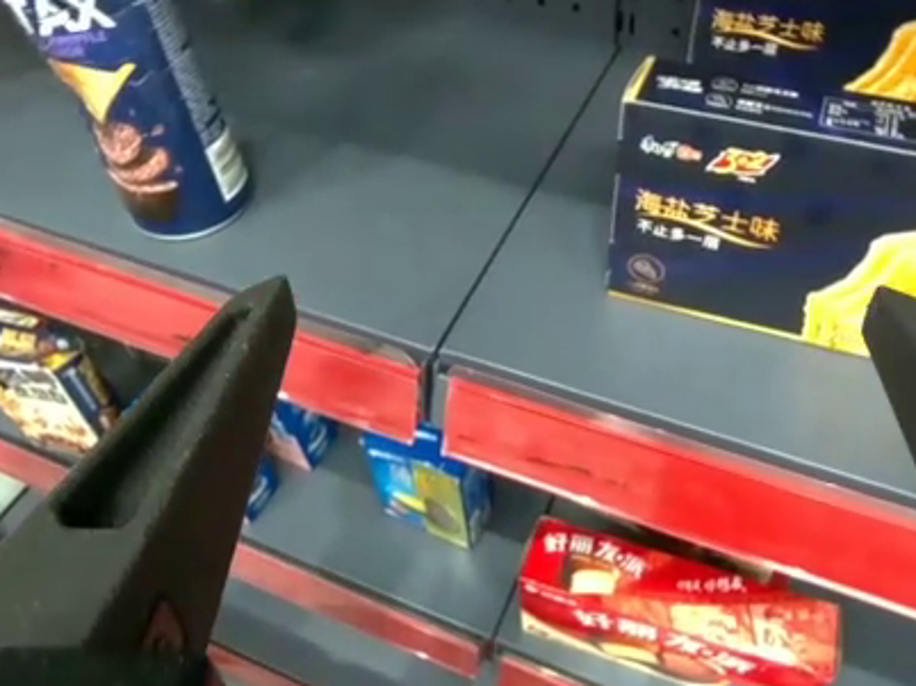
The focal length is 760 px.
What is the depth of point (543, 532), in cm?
61.4
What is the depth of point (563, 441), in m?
0.33
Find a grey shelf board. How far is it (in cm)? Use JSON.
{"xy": [402, 103], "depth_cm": 47.7}
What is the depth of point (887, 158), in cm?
28.3
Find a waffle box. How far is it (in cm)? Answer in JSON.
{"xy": [800, 199], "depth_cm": 30.4}
